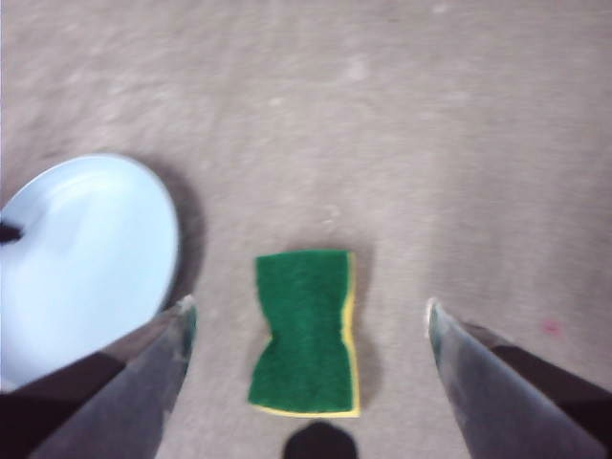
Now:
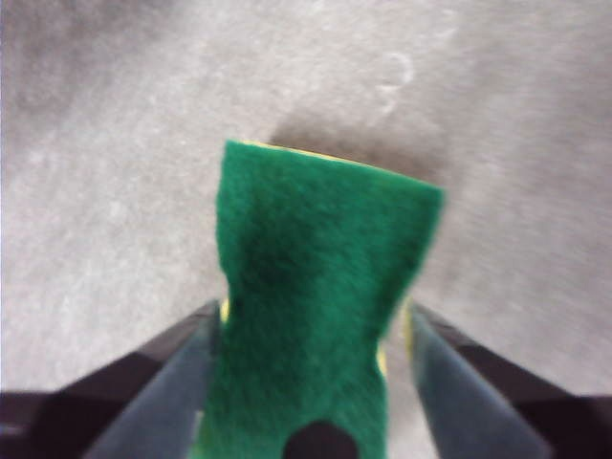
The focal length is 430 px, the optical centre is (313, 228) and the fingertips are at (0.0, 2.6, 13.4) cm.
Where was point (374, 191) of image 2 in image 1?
[317, 259]
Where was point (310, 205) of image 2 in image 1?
[291, 272]
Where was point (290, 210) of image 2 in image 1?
[284, 275]
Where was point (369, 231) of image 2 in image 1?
[319, 277]
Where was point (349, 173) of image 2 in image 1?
[305, 255]
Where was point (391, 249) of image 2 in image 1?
[331, 282]
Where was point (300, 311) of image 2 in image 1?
[299, 322]
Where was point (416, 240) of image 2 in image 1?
[342, 273]
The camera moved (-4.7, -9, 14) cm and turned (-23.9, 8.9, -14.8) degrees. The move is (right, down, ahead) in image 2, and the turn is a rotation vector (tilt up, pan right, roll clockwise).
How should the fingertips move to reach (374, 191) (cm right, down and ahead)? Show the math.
Same point in image 1: (317, 259)
Lens distortion: small
Corrected for the turn = (317, 259) rotated by (23.9, -8.9, 14.8) degrees = (264, 65)
Shift in y = 65 - 191 = -126 px
Pixels from centre = 65 - 228 = -163 px
Depth = (focal length * move down - pixels from centre * move ahead) / shift = (430 * (-9) - (-163) * 14) / (-126) = (-3870 - (-2282)) / (-126) = -1588 / (-126) = 12.6 cm
Right of the camera = (x - centre x) * depth / focal length = (374 - 313) * 12.6 / 430 = 1.8 cm
Down from the camera = (y - centre y) * depth / focal length = (191 - 228) * 12.6 / 430 = -1.1 cm
From the fingertips = (right, down, depth) - fingertips = (1.8, -1.1, 12.6) - (0.0, 2.6, 13.4) = (1.8, -3.7, -0.8) cm
Would the fingertips close on that exact spot? no
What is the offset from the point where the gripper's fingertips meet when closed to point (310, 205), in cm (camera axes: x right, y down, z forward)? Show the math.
Same point in image 1: (291, 272)
Lens distortion: small
Corrected for the turn = (291, 272) rotated by (23.9, -8.9, 14.8) degrees = (233, 71)
Shift in y = 71 - 205 = -134 px
Pixels from centre = 71 - 228 = -157 px
Depth = (focal length * move down - pixels from centre * move ahead) / shift = (430 * (-9) - (-157) * 14) / (-134) = (-3870 - (-2198)) / (-134) = -1672 / (-134) = 12.5 cm
Right of the camera = (x - centre x) * depth / focal length = (310 - 313) * 12.5 / 430 = -0.1 cm
Down from the camera = (y - centre y) * depth / focal length = (205 - 228) * 12.5 / 430 = -0.7 cm
From the fingertips = (right, down, depth) - fingertips = (-0.1, -0.7, 12.5) - (0.0, 2.6, 13.4) = (-0.1, -3.3, -0.9) cm
Would the fingertips close on that exact spot? no
